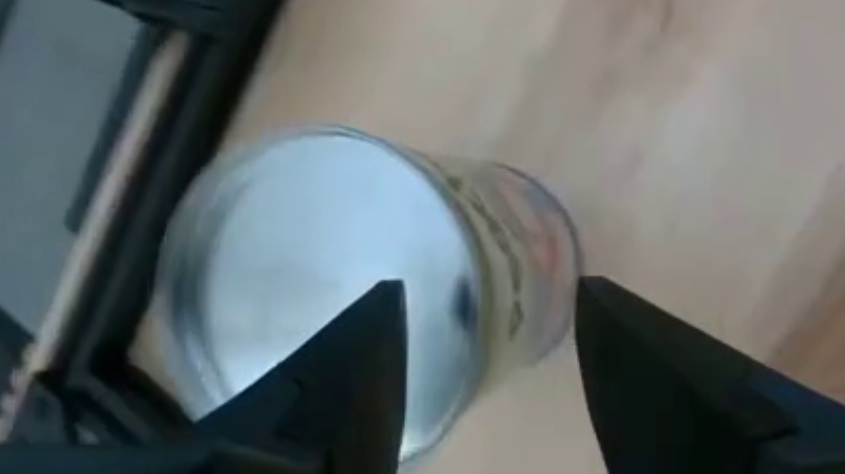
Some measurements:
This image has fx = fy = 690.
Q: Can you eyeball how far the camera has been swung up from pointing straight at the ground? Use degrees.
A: 23°
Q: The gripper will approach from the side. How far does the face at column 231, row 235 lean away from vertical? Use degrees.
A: 82°
